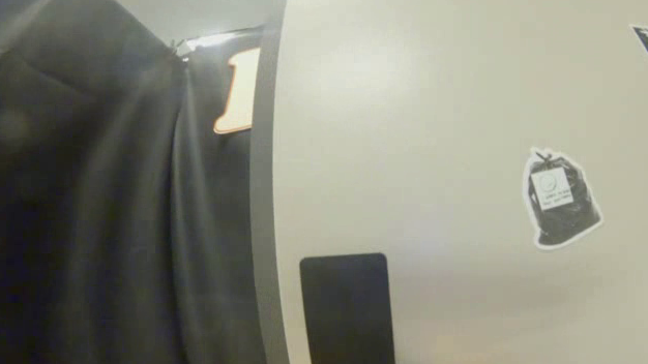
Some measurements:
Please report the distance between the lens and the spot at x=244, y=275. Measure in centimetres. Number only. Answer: 77.3
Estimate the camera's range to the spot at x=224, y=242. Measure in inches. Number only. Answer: 31.8
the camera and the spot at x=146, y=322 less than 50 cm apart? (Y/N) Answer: N.
